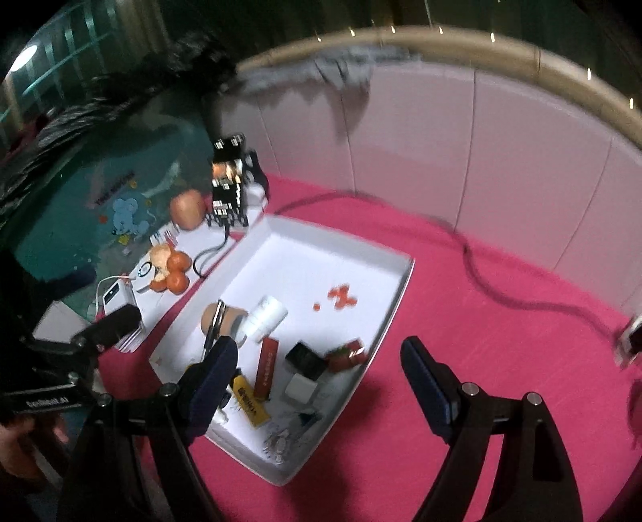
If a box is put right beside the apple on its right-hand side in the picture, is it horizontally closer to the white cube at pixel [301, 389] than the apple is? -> yes
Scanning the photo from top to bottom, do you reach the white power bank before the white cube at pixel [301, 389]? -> yes
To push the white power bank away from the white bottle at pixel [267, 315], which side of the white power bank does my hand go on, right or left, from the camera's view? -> right
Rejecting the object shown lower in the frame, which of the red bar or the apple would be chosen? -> the apple
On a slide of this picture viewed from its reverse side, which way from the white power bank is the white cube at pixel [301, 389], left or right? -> left
